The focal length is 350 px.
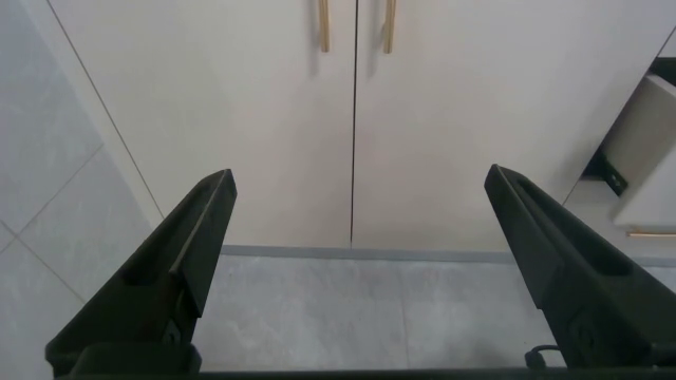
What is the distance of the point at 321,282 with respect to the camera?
0.83 meters

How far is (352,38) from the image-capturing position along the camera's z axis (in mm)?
452

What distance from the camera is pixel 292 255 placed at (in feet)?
2.89

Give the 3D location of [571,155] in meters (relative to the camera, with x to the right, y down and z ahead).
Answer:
(0.397, -0.065, 0.559)

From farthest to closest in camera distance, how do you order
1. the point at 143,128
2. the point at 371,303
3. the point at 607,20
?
the point at 371,303
the point at 143,128
the point at 607,20

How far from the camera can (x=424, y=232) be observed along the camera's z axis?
0.72 m

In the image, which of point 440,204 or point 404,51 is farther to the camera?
point 440,204

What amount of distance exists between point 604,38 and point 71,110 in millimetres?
769

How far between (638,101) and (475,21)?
28.5 centimetres

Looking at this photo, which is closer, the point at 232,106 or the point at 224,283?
the point at 232,106

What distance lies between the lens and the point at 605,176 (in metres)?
0.55

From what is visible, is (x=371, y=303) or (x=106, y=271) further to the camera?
(x=371, y=303)

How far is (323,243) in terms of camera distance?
2.490 ft

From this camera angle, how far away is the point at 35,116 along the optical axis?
474 mm

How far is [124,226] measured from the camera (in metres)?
0.65

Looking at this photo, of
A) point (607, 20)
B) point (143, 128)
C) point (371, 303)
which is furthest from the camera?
point (371, 303)

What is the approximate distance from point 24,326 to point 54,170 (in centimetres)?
22.2

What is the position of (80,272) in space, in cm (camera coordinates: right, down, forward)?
(-41.4, 12.8, 55.7)

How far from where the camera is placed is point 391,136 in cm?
55.5

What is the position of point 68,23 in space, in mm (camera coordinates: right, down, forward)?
(-362, -235, 464)

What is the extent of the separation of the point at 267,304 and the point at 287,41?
1.885 ft

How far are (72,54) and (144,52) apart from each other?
0.11 metres

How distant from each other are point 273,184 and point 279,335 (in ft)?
1.11
